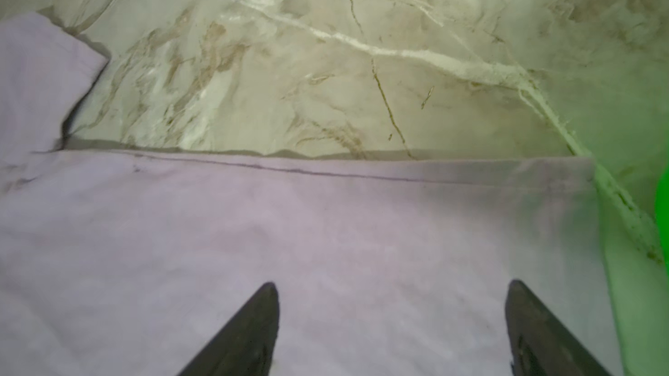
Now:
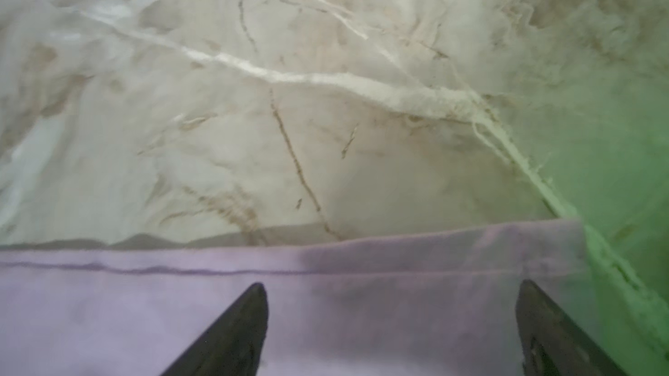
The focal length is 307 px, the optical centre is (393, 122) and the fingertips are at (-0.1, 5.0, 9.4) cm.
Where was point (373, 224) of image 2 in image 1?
[442, 153]
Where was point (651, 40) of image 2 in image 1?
[668, 34]
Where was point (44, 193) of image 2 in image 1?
[221, 120]
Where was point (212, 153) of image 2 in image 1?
[331, 101]
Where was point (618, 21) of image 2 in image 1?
[642, 18]
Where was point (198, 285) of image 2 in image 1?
[324, 181]
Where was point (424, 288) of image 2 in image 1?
[475, 194]
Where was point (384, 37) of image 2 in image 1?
[455, 25]
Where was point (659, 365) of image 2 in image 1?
[641, 260]
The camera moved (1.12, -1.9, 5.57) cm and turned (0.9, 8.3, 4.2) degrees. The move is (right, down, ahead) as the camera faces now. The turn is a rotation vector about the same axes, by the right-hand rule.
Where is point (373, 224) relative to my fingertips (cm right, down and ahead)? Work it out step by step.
In image 1: (442, 153)
Lens distortion: small
With the camera's turn undone = (442, 153) rotated by (-0.9, -8.3, -4.2) degrees = (399, 155)
Disparity in y = 155 - 224 = -69 px
Pixels from centre = 155 - 122 = 33 px
Depth = (focal length × move down - pixels from centre × move ahead) / disparity = (307 × (-1.9) - 33 × 5.57) / (-69) = (-583.3 - 183.81) / (-69) = -767.11 / (-69) = 11.1 cm
Right of the camera ≈ -0.7 cm
Down from the camera ≈ 3.5 cm
Offset = (right, down, depth) - fingertips = (-0.7, 3.5, 11.1) - (-0.1, 5.0, 9.4) = (-0.6, -1.5, 1.7) cm
Would closing now pinch that exact spot? no
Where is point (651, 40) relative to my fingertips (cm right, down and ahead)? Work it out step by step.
In image 1: (668, 34)
Lens distortion: small
With the camera's turn undone = (668, 34) rotated by (-0.9, -8.3, -4.2) degrees = (590, 32)
Disparity in x = 590 - 651 = -61 px
Pixels from centre = 590 - 393 = 197 px
Depth = (focal length × move right - pixels from centre × move ahead) / disparity = (307 × 1.12 - 197 × 5.57) / (-61) = (343.84 - 1097.29) / (-61) = -753.45 / (-61) = 12.4 cm
Right of the camera ≈ 10.5 cm
Down from the camera ≈ -3.1 cm
Offset = (right, down, depth) - fingertips = (10.5, -3.1, 12.4) - (-0.1, 5.0, 9.4) = (10.6, -8.1, 3.0) cm
Would closing now pinch that exact spot? no
